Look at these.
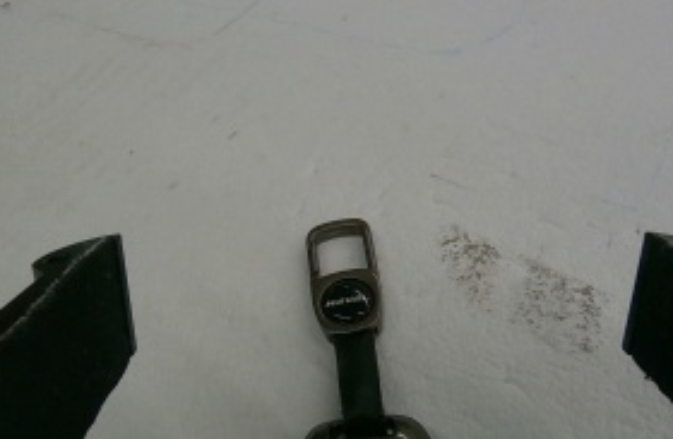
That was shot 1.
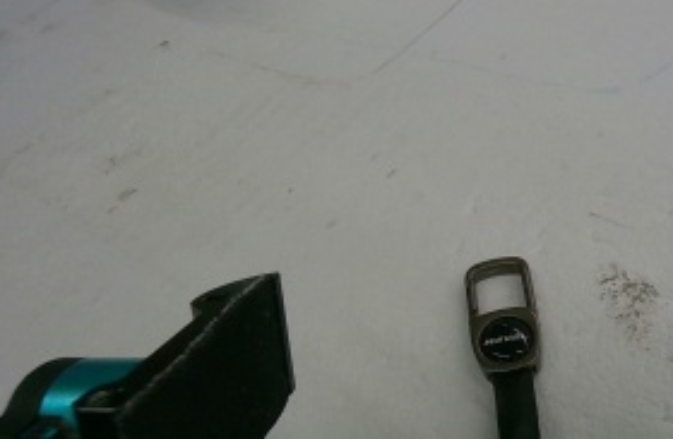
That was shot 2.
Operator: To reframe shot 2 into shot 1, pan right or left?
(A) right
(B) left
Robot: A
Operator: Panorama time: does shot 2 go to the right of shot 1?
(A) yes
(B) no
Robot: B
